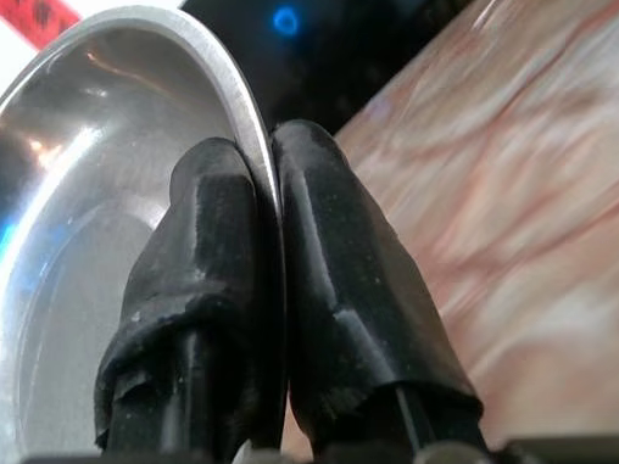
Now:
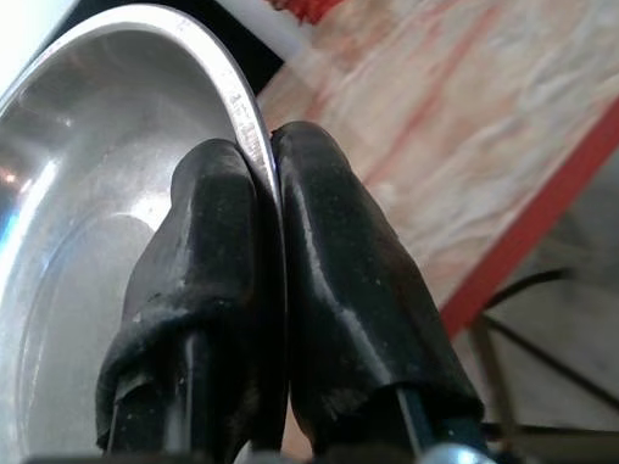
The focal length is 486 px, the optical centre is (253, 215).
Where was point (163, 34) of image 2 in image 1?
moved
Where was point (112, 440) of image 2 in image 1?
on the gripper
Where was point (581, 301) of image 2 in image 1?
out of view
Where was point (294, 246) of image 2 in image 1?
on the gripper
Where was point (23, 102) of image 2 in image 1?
moved
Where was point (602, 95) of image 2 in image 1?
out of view
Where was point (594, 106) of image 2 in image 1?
out of view
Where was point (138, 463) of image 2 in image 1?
on the gripper
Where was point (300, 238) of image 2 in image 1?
on the gripper
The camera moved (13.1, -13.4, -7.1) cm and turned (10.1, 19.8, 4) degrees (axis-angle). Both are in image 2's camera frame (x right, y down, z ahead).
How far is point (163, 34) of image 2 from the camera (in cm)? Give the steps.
In image 1: it moved, so can't triangulate
Estimated depth ≈ 12.0 cm
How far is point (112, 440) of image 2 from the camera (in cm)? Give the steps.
In image 1: it moves with the camera, so can't triangulate
Estimated depth ≈ 6.7 cm
